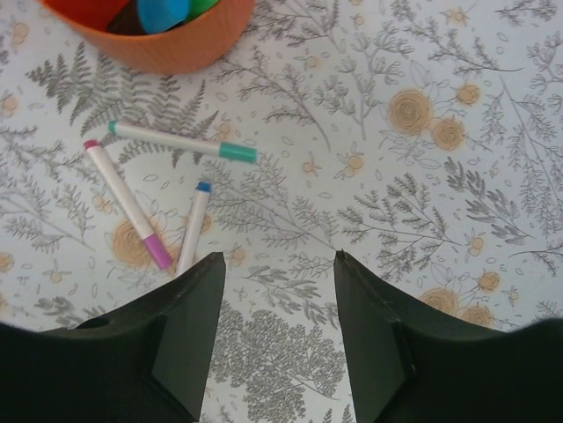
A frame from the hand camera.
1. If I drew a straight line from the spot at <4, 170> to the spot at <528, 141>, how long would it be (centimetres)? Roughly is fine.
46 cm
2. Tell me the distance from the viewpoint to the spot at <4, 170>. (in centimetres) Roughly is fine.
29 cm
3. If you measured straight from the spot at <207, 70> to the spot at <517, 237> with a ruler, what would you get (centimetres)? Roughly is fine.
32 cm
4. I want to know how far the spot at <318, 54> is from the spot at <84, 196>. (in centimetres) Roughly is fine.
23 cm
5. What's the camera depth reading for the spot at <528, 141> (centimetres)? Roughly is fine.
31 cm
